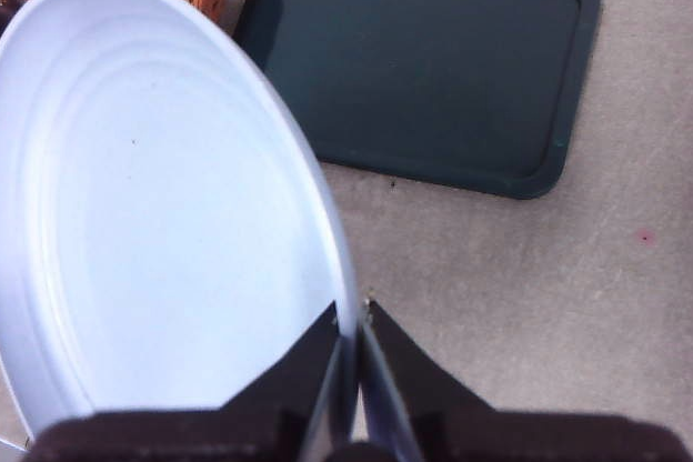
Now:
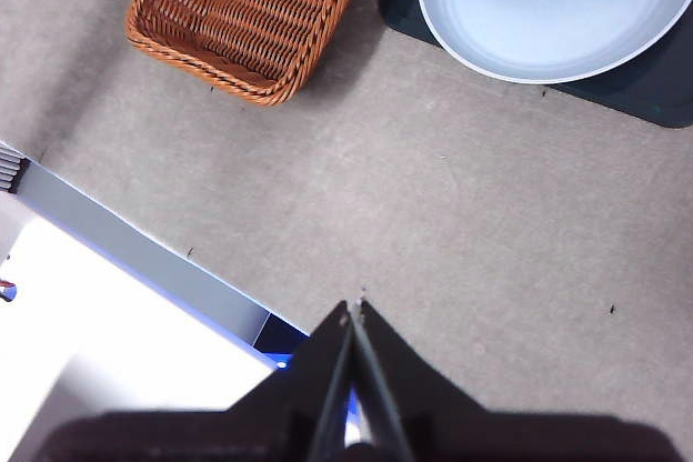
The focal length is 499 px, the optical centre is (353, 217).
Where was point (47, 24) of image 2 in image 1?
out of view
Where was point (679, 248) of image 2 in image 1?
[565, 331]
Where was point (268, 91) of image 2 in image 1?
hidden
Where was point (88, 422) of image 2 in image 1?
on the gripper
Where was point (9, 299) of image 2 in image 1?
out of view
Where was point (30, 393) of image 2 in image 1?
out of view
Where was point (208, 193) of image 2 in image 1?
hidden
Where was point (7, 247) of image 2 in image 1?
out of view
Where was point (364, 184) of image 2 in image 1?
hidden
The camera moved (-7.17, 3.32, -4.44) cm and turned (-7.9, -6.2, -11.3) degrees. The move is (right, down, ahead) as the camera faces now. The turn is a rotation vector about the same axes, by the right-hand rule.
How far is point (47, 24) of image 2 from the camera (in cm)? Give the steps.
Match in image 1: out of view, so can't triangulate
Depth ≈ 56.8 cm
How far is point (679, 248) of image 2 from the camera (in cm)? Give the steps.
Match in image 1: (565, 331)
Lens distortion: small
Without the rotation = (565, 331) rotated by (7.9, 6.2, 11.3) degrees = (604, 310)
Shift in x = 604 − 679 = -75 px
Pixels from centre = 604 − 353 = 251 px
Depth = (focal length × move right − pixels from centre × move ahead) ÷ shift = (499 × (-7.17) − 251 × (-4.44)) ÷ (-75) = (-3577.83 − (-1114.44)) ÷ (-75) = -2463.39 ÷ (-75) = 32.8 cm
